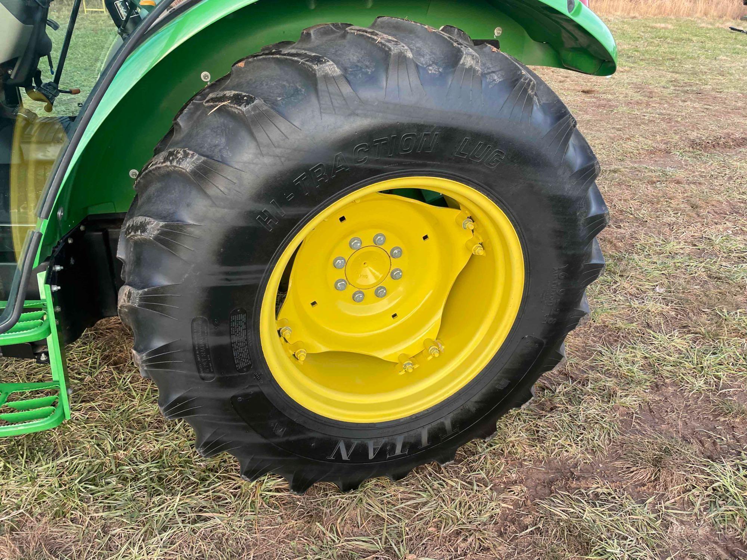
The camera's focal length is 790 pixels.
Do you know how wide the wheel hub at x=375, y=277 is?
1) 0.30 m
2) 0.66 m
2
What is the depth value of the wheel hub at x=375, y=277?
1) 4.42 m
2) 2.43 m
2
